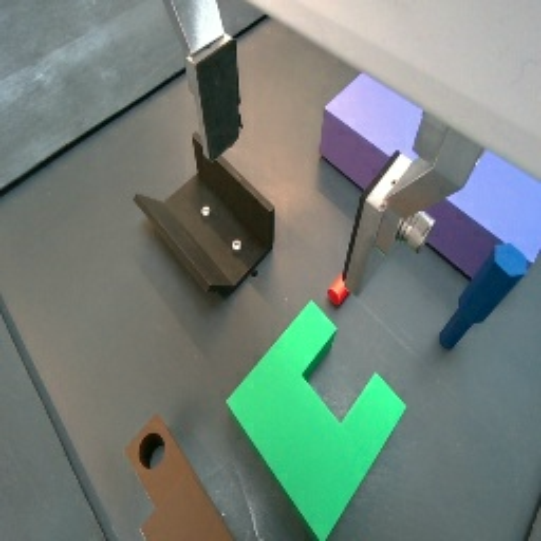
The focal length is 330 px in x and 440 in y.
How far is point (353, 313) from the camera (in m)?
0.32
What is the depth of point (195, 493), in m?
0.23
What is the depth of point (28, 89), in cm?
39.4
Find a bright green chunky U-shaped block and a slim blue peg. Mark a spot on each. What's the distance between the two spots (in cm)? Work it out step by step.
Bright green chunky U-shaped block: pixel (320, 461), depth ≈ 23.7 cm
Slim blue peg: pixel (506, 265), depth ≈ 22.5 cm
Offset in the image plane ≈ 16.5 cm
Depth offset = 23.7 − 22.5 = 1.2 cm
Total distance = √(offset in the image plane² + depth offset²) = √(16.5² + 1.2²) = 16.5 cm
